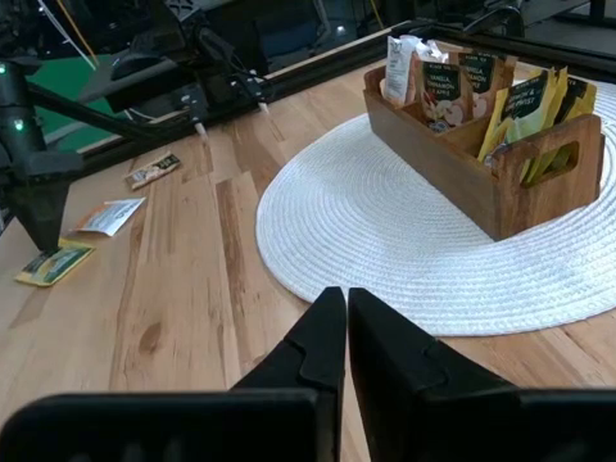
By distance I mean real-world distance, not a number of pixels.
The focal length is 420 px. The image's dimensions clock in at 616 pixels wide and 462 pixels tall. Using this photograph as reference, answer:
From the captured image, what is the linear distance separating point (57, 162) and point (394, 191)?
33.5cm

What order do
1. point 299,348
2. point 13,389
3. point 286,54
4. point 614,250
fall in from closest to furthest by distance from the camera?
point 299,348
point 614,250
point 13,389
point 286,54

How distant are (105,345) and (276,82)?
0.52m

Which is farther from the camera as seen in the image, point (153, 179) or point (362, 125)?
point (153, 179)

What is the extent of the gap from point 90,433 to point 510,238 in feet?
0.95

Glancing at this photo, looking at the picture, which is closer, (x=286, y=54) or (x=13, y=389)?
(x=13, y=389)

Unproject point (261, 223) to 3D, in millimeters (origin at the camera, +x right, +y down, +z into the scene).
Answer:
(-43, -6, 392)

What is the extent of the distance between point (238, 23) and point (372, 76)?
0.60 metres

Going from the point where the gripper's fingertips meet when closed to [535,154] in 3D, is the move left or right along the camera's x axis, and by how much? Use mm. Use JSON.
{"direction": "right", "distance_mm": 125}

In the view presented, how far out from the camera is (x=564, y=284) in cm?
23.9

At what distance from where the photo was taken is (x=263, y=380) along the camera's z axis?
0.06m

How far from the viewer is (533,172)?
259mm

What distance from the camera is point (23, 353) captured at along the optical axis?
34.6 centimetres

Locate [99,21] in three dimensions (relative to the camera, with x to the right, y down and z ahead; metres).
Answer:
(-1.411, -1.419, 2.834)

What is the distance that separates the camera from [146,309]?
1.124ft

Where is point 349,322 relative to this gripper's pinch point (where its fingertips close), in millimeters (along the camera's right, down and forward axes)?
(-2, 1, -17)

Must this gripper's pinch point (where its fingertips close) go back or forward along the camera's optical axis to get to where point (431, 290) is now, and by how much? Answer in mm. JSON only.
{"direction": "forward", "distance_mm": 157}

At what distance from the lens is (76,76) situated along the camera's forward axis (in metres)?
2.58

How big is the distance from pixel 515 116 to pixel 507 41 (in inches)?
12.97

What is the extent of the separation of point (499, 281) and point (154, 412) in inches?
10.06

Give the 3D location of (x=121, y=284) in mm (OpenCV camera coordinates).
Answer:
(-171, 49, 385)

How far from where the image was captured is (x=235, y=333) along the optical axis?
0.29 metres

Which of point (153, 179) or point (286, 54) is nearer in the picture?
point (153, 179)

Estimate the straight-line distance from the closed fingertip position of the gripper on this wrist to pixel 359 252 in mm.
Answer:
210

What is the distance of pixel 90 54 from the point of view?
8.302 ft

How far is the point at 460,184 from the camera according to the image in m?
0.30

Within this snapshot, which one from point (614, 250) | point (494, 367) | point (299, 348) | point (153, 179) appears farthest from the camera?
point (153, 179)
